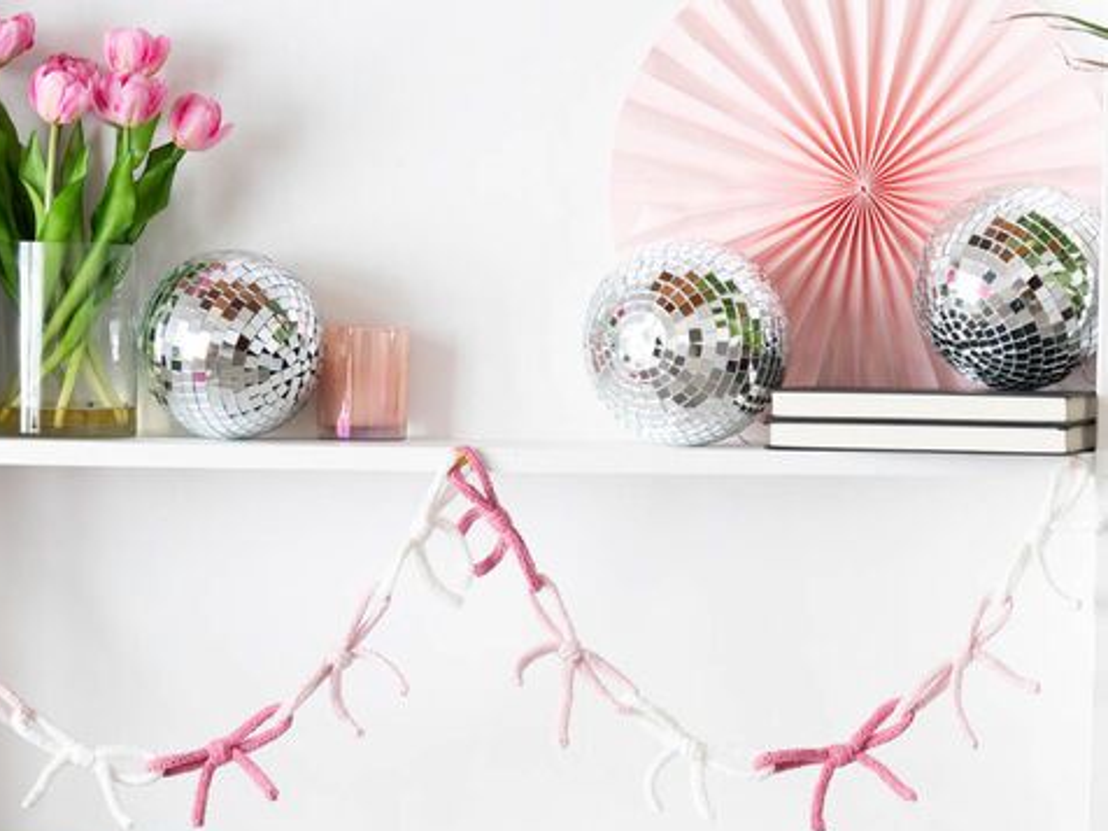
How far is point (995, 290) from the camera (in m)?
2.582
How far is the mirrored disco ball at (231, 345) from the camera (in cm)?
258.7
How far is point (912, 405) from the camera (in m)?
2.552
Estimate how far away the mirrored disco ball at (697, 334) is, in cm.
257.5
